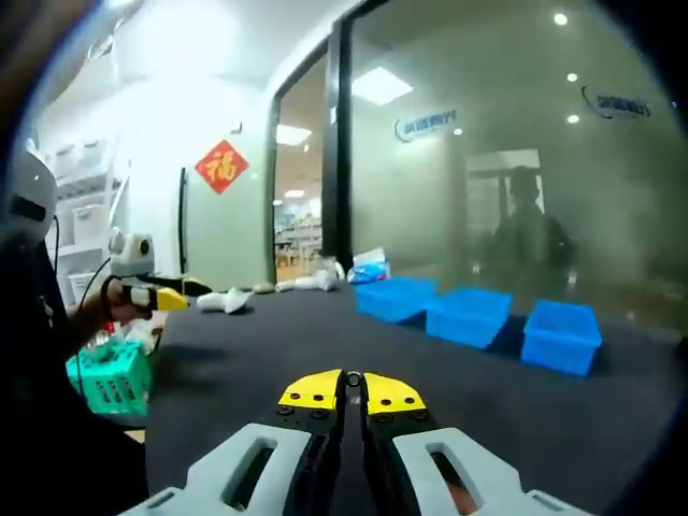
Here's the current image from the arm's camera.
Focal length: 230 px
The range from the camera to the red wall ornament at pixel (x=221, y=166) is 1418 mm.
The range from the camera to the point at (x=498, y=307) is 372 mm.
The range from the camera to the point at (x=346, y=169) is 954 mm.
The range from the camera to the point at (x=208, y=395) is 185 mm.
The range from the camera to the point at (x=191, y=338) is 315 mm.
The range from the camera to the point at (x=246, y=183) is 1557 mm.
